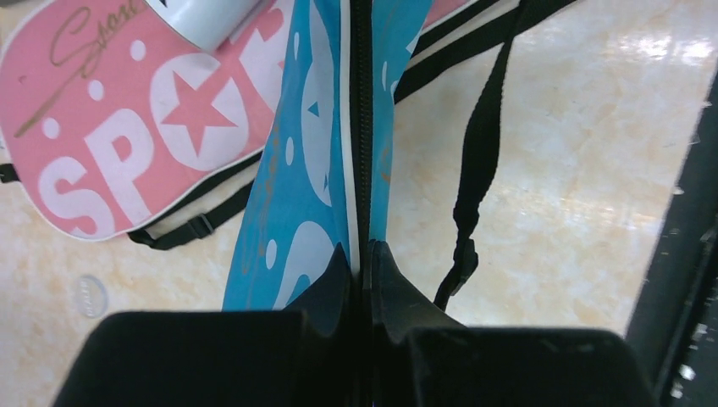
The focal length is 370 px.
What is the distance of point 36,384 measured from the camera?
472mm

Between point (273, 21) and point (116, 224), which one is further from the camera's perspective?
point (116, 224)

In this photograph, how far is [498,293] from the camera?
299 mm

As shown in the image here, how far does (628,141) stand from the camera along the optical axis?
0.260 meters

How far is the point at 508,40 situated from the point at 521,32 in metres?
0.011

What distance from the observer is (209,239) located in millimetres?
369

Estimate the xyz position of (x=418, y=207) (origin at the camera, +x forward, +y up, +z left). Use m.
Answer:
(0.308, -0.003, -0.045)

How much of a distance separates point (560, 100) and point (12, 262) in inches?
24.91

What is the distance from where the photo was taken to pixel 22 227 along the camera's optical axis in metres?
0.441

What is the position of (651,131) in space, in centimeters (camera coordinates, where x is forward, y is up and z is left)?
(25.6, 5.1, -20.3)

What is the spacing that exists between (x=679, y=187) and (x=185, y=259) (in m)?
0.434

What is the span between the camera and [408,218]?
311 millimetres

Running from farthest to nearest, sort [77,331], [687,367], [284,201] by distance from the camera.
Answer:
[77,331]
[687,367]
[284,201]

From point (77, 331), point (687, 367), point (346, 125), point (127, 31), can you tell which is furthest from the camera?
point (77, 331)

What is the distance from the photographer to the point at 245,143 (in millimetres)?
320

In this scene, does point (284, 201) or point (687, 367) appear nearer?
point (284, 201)

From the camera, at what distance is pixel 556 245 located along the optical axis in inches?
11.12

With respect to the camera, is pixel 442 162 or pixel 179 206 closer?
pixel 442 162

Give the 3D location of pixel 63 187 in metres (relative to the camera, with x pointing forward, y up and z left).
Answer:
(0.375, 0.016, 0.313)

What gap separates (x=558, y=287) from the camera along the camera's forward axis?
28.6 cm

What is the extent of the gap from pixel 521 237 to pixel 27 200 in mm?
549

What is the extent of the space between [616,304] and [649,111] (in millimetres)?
144

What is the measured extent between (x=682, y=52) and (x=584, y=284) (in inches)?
6.85
